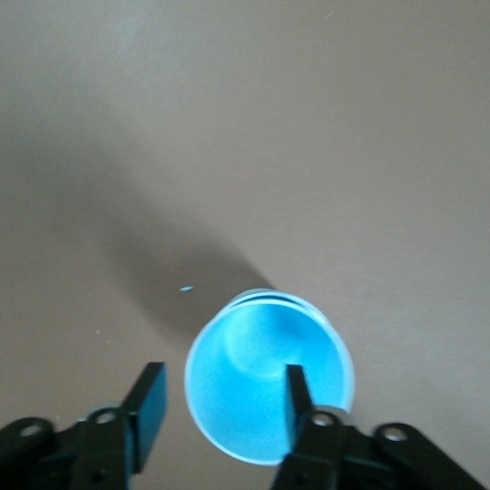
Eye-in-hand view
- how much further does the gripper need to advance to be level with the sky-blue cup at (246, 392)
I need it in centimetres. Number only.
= 10.4
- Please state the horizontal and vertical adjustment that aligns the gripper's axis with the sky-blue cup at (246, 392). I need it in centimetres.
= 0.8 to the right, 4.5 down
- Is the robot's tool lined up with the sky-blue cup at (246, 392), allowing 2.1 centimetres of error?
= No
